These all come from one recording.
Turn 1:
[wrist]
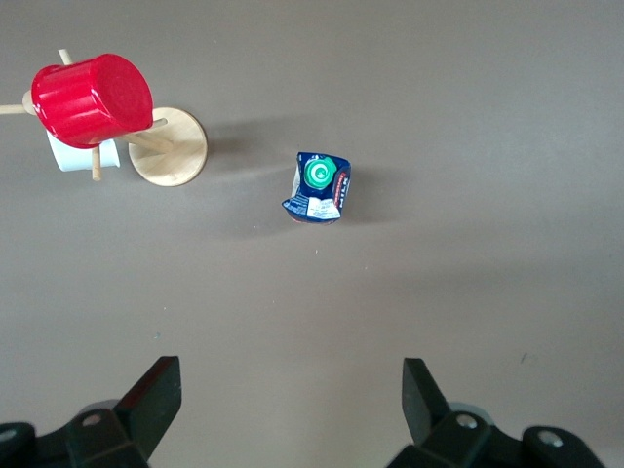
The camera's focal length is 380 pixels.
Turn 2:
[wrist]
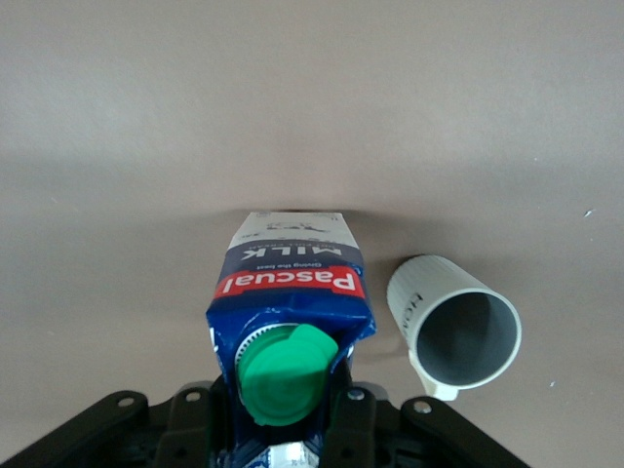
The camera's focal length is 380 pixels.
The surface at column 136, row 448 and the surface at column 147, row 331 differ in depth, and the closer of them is the surface at column 136, row 448.
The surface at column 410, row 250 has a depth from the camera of 35.7 centimeters.
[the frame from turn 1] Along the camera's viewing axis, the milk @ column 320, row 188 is 41.7 centimeters out.
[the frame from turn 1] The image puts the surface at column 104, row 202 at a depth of 61.9 centimeters.
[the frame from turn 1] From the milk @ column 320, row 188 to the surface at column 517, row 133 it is 38.0 centimeters.
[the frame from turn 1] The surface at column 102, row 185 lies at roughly 61.6 centimeters from the camera.
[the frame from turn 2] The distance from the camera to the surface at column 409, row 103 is 32.4 centimeters.
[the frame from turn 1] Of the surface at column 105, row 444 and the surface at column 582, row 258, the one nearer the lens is the surface at column 105, row 444.
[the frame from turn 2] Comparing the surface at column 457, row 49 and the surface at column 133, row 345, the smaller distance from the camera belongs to the surface at column 457, row 49.
